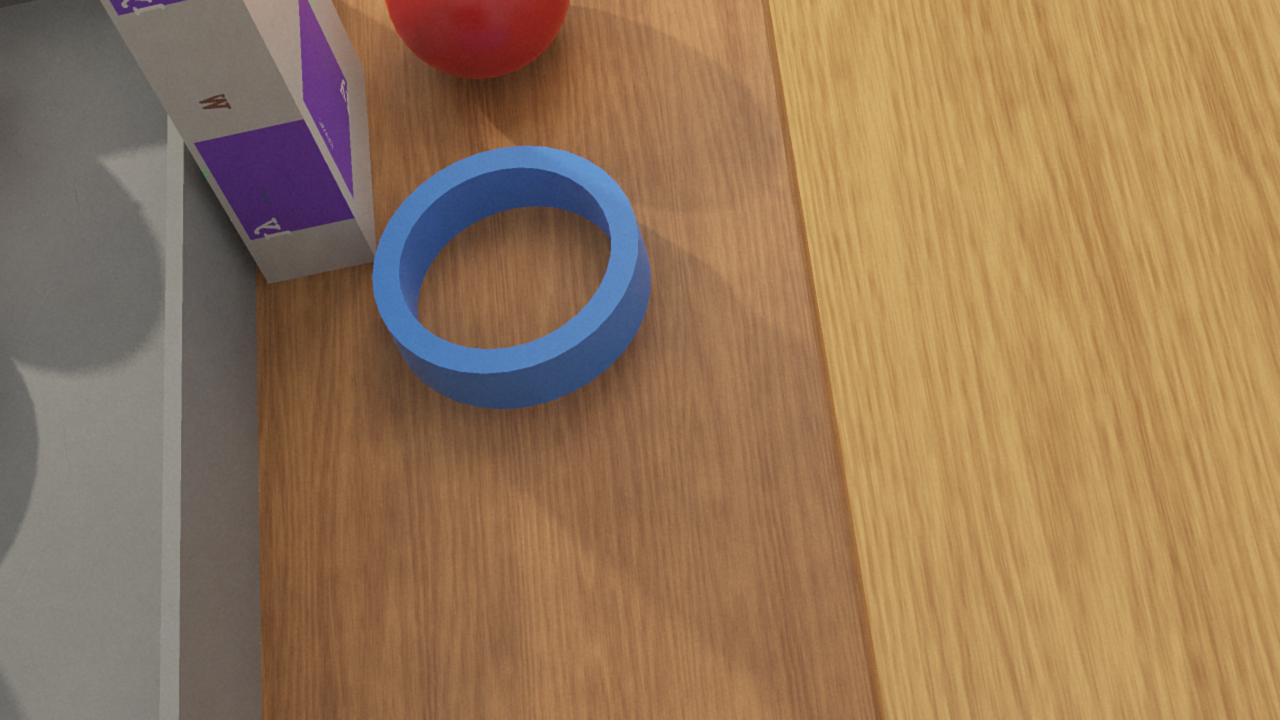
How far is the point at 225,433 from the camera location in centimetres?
76.0

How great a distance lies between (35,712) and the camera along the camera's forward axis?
0.753 metres

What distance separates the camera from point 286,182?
0.783 metres

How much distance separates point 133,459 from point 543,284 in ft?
0.516

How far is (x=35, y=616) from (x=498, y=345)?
0.184 meters

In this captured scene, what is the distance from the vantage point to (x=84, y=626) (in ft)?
2.517

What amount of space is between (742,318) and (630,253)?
0.045 metres

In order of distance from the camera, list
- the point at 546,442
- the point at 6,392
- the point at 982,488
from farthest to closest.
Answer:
the point at 982,488 → the point at 6,392 → the point at 546,442

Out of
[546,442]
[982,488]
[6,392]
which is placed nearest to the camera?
[546,442]

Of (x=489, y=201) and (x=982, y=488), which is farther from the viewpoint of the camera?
(x=982, y=488)

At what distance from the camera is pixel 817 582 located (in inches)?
28.64

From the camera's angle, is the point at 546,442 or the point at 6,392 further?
the point at 6,392

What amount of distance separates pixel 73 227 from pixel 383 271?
142 mm

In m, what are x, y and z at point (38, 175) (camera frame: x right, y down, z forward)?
(-0.233, -0.071, 0.878)

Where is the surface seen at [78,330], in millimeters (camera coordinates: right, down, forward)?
(-207, -11, 834)

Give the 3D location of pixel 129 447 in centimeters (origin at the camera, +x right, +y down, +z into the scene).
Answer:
(-18.1, 3.1, 80.2)

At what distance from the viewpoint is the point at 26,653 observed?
766 mm

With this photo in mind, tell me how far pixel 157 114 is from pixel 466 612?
10.25 inches

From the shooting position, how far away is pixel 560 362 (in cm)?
76.6

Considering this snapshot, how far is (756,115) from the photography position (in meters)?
0.830

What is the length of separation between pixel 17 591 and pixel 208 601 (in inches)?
4.21

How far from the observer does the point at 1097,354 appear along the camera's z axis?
1.480 m
